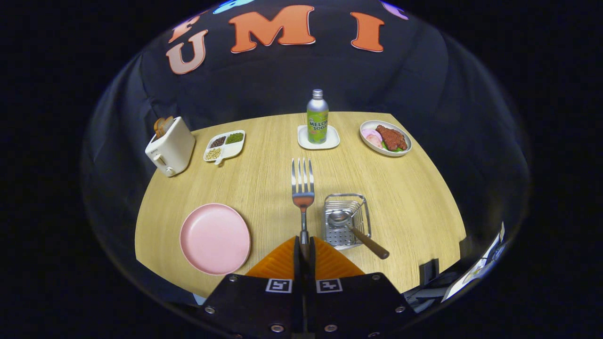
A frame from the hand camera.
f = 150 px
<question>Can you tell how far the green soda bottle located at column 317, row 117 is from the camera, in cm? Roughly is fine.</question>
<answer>39 cm.</answer>
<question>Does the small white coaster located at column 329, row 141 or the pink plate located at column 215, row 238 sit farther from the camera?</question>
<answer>The small white coaster.</answer>
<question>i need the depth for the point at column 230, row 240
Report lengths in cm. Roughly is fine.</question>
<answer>29 cm.</answer>
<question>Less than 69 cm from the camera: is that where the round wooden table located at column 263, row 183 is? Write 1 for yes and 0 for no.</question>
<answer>1</answer>
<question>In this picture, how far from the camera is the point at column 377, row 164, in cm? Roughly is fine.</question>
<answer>42 cm.</answer>
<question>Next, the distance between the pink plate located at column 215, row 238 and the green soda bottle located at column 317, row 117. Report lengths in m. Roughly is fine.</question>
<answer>0.44 m.</answer>
